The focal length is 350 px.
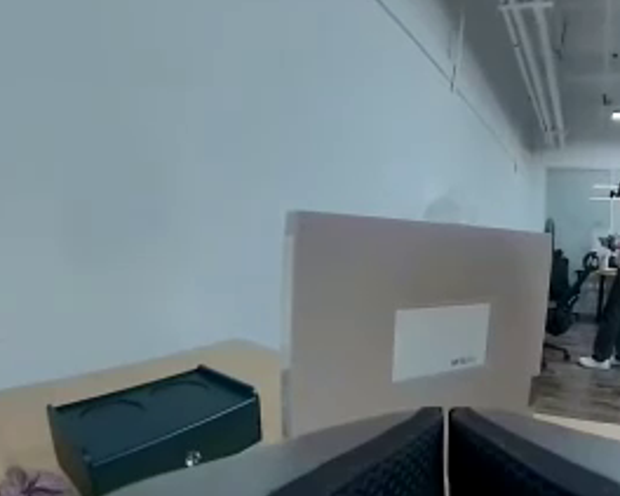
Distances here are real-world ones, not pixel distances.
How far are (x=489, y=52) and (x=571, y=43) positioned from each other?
5.574 feet

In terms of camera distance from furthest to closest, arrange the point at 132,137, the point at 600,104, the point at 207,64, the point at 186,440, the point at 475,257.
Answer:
1. the point at 600,104
2. the point at 207,64
3. the point at 132,137
4. the point at 186,440
5. the point at 475,257

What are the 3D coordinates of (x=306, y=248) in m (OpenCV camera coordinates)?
(-0.002, 0.000, 0.220)

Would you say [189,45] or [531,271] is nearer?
[531,271]

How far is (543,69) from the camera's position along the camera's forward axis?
8.252 ft

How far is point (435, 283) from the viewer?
24.1cm

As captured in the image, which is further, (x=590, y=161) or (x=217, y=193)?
(x=590, y=161)

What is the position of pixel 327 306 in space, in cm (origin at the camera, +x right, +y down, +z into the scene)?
(1.0, 3.7, 22.6)

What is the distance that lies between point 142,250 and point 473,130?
2.478 metres

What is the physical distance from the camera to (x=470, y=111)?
2383 millimetres

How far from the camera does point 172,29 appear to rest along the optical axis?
2.608 feet

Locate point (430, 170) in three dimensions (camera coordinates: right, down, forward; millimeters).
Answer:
(674, -452, 1919)

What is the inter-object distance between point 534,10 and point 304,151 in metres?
2.116

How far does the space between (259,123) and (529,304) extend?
0.930 meters

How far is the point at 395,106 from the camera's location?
1.585 metres

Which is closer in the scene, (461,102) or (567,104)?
(461,102)

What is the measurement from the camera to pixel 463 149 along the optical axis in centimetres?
230.5

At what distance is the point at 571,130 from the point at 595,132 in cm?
33.4

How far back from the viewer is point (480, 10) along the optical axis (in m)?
2.456

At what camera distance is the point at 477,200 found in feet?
8.556

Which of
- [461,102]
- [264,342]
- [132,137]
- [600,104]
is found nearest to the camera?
[132,137]

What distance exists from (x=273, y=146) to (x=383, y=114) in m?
0.681

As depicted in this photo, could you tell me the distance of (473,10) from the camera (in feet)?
7.677
